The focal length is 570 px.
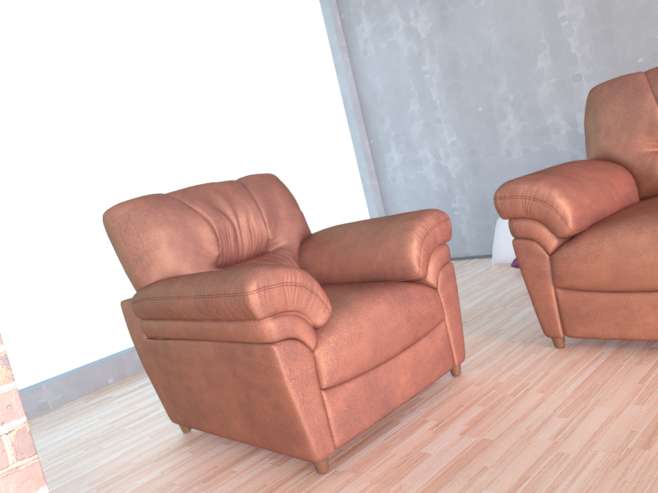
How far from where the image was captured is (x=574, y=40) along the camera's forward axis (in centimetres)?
346

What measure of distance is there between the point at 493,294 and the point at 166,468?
196cm

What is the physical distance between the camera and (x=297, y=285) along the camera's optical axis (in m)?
1.57

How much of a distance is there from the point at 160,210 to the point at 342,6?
3.23m

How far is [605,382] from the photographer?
1768mm

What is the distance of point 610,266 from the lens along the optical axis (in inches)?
73.8

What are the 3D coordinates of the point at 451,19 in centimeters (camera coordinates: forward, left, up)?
(400, -86, 159)

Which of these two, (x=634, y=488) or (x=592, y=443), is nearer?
(x=634, y=488)

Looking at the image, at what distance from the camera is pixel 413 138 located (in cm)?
447

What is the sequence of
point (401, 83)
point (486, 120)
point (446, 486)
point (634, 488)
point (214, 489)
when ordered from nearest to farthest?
point (634, 488), point (446, 486), point (214, 489), point (486, 120), point (401, 83)

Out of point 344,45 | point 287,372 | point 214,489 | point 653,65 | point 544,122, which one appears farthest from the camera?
point 344,45

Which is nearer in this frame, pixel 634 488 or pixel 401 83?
pixel 634 488

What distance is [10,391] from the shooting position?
0.90 metres

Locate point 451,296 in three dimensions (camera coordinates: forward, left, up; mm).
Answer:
(2064, -443, -183)

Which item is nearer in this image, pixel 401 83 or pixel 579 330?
pixel 579 330

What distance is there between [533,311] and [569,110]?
1578 mm

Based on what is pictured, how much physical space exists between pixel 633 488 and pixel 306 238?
1563 mm

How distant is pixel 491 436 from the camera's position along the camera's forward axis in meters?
1.61

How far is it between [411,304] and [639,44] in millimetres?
2398

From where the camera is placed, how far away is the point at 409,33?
14.0 feet

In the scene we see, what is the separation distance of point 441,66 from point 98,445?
3308 millimetres

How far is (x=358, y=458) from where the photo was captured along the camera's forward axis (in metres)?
1.66

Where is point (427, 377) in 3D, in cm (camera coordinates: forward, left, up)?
(193, -33, -45)
